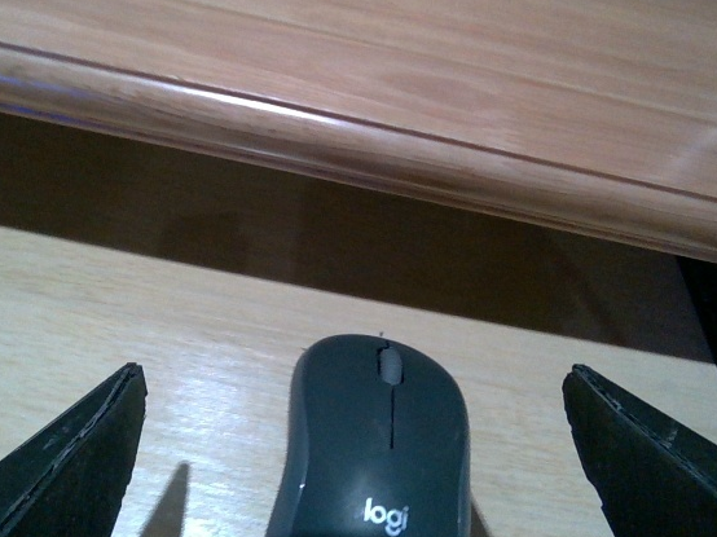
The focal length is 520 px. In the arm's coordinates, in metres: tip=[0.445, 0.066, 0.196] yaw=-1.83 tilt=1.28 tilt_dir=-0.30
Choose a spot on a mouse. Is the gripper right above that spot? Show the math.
Mouse: at (365, 469)
Where the gripper would land: (318, 460)
Error right in the image ≈ 0.012 m
Error up in the image ≈ -0.002 m
Image right, in the arm's axes = (cos(yaw), sin(yaw)) = (cos(-1.83), sin(-1.83)) = (-0.256, -0.967)
Image up, in the arm's axes = (-sin(yaw), cos(yaw)) = (0.967, -0.256)
Move = error right × image right + error up × image up = 0.012 × (-0.256, -0.967) + (-0.002) × (0.967, -0.256) = (-0.005, -0.011) m
Goal = tip + move = (0.445, 0.066) + (-0.005, -0.011) = (0.440, 0.055) m
Length of the move = √((-0.005)² + (-0.011)²) = 0.012 m
Lined up (within 0.02 m)? 0.012 < 0.02, so yes
